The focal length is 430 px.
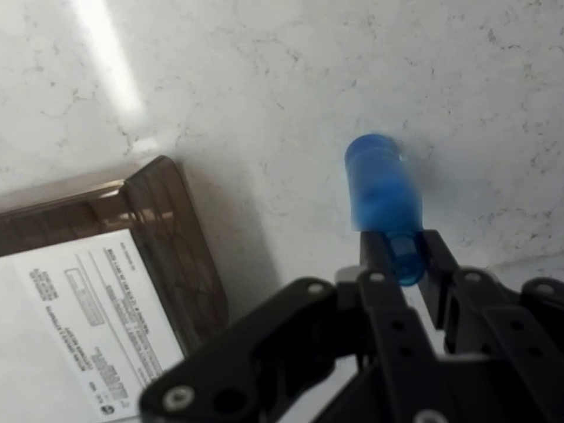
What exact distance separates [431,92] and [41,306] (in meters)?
0.242

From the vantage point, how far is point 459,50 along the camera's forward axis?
9.40 inches

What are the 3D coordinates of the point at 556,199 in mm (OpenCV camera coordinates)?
(180, -8, 268)

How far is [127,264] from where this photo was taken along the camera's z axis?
21.9 cm

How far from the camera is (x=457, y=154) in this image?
261 mm

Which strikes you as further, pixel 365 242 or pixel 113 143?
pixel 113 143

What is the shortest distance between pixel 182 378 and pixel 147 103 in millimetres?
207

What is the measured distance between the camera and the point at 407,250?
6.17 inches

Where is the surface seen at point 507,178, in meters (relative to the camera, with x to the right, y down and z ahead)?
(0.145, -0.021, 0.265)

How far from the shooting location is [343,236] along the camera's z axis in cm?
29.0

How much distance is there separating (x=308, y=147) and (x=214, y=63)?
0.073m

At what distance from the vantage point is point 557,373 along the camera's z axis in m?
0.077

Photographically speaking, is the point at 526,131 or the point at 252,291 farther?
the point at 252,291

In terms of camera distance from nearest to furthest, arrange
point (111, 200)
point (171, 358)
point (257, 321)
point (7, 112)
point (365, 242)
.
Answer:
1. point (257, 321)
2. point (365, 242)
3. point (111, 200)
4. point (171, 358)
5. point (7, 112)

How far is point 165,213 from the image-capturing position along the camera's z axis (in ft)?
0.804

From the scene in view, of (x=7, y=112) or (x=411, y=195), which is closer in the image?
(x=411, y=195)

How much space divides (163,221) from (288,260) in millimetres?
96

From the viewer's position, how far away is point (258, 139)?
26.6cm

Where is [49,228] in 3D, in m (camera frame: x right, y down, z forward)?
(-0.110, 0.008, 0.216)

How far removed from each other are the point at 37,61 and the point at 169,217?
0.381 feet

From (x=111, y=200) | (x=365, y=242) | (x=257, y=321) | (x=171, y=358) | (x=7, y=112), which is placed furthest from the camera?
(x=7, y=112)

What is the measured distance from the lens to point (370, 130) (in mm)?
259

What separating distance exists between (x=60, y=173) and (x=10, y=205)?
0.059 metres
